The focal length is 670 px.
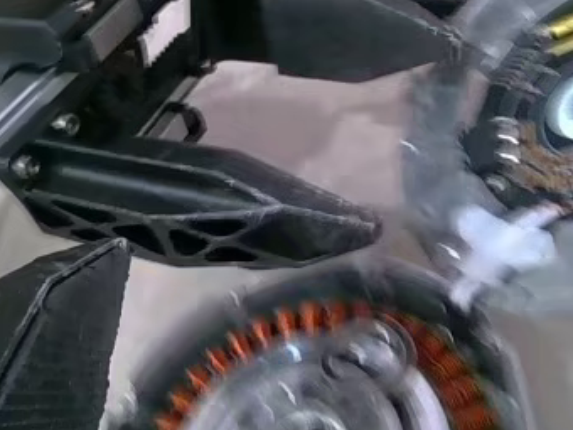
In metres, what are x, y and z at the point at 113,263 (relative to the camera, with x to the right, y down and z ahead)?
(-0.024, 0.007, 0.095)

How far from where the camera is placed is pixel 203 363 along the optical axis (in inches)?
6.04

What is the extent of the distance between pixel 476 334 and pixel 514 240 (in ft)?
0.067

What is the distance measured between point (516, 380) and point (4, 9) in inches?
4.99

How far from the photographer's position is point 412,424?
0.126m

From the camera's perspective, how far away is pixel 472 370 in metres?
0.130

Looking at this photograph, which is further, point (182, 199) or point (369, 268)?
point (369, 268)

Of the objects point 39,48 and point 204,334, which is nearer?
point 39,48

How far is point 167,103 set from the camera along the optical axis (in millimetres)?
172

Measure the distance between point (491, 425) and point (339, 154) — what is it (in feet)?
0.375

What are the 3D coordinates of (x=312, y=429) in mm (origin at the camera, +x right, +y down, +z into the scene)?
(5, 43, 134)

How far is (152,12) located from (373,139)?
8.8 cm

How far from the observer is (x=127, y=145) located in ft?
0.418

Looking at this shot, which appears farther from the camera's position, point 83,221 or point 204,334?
point 204,334

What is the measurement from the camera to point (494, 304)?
12.6 cm

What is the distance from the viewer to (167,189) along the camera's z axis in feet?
0.399

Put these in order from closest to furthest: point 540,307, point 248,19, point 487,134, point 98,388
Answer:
point 98,388, point 540,307, point 487,134, point 248,19

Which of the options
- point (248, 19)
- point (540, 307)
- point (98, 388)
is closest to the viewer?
point (98, 388)

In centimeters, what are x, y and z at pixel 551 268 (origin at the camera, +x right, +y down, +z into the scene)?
(4.8, 1.0, 11.9)

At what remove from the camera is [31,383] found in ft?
0.222

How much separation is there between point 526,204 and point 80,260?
0.085m

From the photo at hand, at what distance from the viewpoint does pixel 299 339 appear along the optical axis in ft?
0.484
